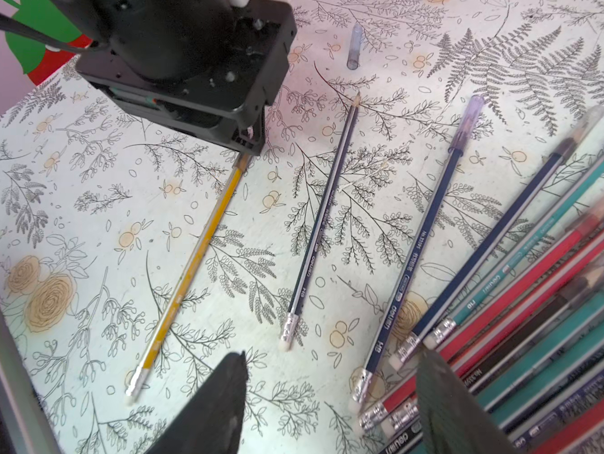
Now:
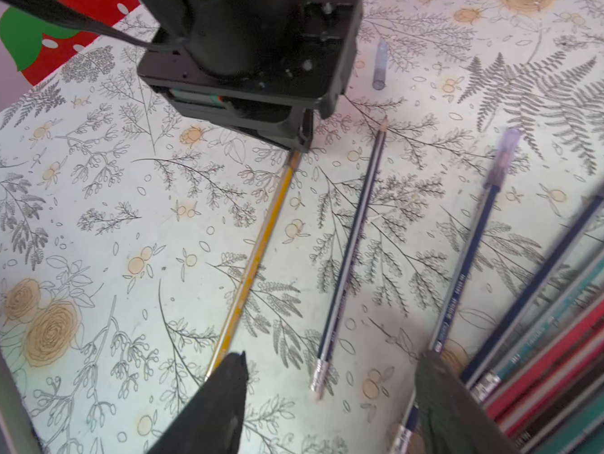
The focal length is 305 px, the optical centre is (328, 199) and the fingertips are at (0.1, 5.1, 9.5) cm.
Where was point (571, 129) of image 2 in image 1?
[534, 94]
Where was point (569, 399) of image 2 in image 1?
[520, 339]
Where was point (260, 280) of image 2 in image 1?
[239, 246]
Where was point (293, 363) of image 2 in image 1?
[266, 319]
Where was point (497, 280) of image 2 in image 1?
[458, 236]
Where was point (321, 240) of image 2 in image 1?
[295, 209]
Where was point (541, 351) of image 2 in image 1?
[496, 297]
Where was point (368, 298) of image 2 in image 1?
[337, 258]
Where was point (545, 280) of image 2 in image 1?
[502, 233]
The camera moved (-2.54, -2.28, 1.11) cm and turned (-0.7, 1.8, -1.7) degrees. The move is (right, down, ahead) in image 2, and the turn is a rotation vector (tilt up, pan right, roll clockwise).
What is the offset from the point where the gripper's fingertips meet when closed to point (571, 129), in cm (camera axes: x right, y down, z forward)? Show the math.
In image 1: (534, 94)
Lens distortion: small
Corrected for the turn = (534, 94) rotated by (0.7, -1.8, 1.7) degrees = (524, 98)
Parallax in x = 524 - 571 = -47 px
Pixels from centre = 524 - 328 = 196 px
Depth = (focal length * move right - pixels from centre * move ahead) / parallax = (305 * (-2.54) - 196 * 1.11) / (-47) = (-774.7 - 217.56) / (-47) = -992.26 / (-47) = 21.1 cm
Right of the camera: about 16.8 cm
Down from the camera: about -4.5 cm
Offset = (right, down, depth) - fingertips = (16.8, -4.5, 21.1) - (0.1, 5.1, 9.5) = (16.7, -9.6, 11.6) cm
Between the fingers? no
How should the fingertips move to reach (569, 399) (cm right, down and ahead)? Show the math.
In image 1: (520, 339)
Lens distortion: small
Corrected for the turn = (520, 339) rotated by (0.7, -1.8, 1.7) degrees = (502, 337)
Parallax in x = 502 - 569 = -67 px
Pixels from centre = 502 - 328 = 174 px
Depth = (focal length * move right - pixels from centre * move ahead) / parallax = (305 * (-2.54) - 174 * 1.11) / (-67) = (-774.7 - 193.14) / (-67) = -967.84 / (-67) = 14.4 cm
Right of the camera: about 11.4 cm
Down from the camera: about 8.8 cm
Offset = (right, down, depth) - fingertips = (11.4, 8.8, 14.4) - (0.1, 5.1, 9.5) = (11.3, 3.7, 4.9) cm
Between the fingers? no
